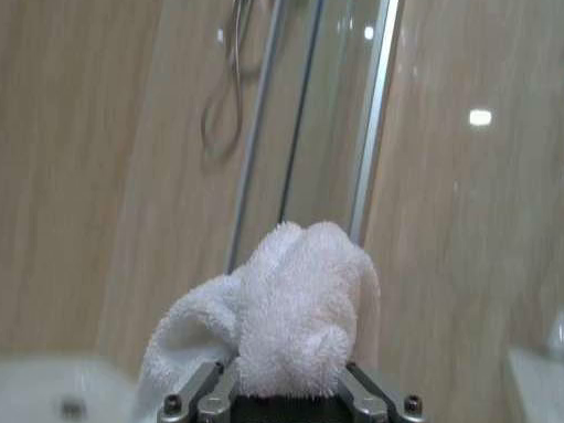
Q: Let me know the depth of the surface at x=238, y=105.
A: 41 inches, roughly.
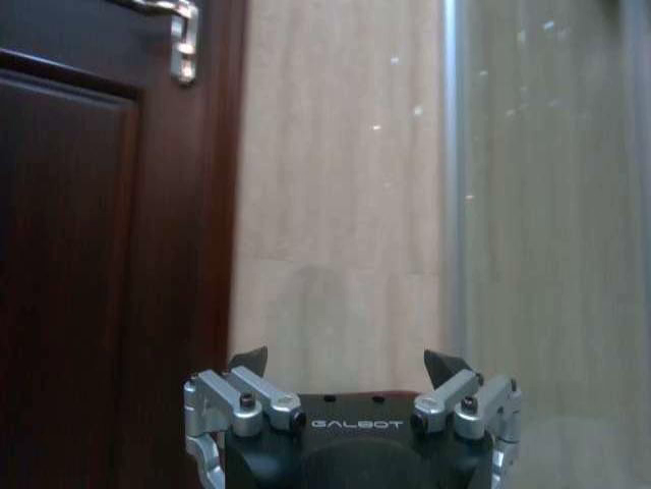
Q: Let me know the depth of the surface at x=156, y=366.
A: 22 inches, roughly.
